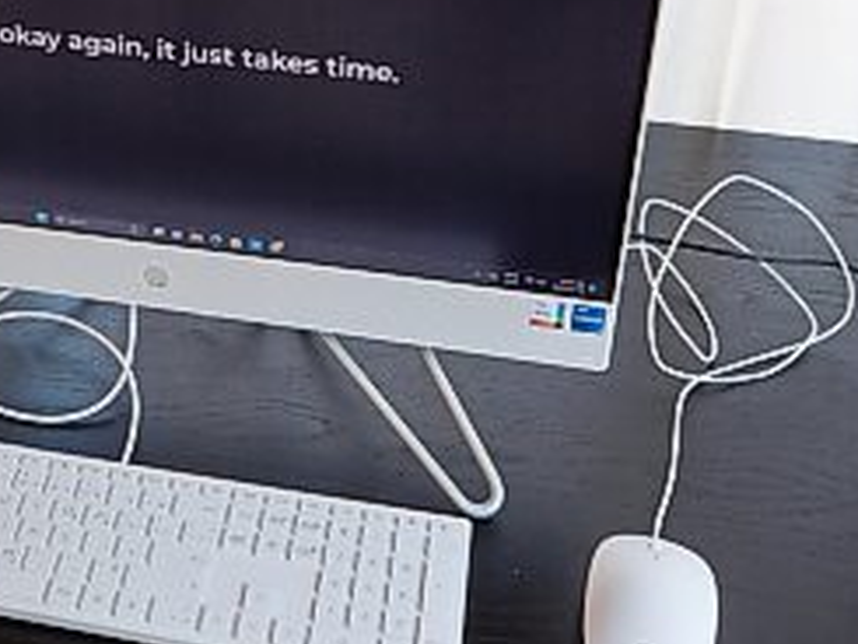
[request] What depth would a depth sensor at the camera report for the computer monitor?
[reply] 4.0 ft.
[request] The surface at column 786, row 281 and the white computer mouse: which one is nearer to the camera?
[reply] The white computer mouse.
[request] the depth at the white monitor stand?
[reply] 4.4 ft.
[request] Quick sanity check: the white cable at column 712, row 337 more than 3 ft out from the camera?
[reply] Yes.
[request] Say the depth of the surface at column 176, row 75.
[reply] 4.0 ft.
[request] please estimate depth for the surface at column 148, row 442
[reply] 4.2 ft.
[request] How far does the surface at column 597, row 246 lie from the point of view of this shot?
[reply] 4.0 ft.
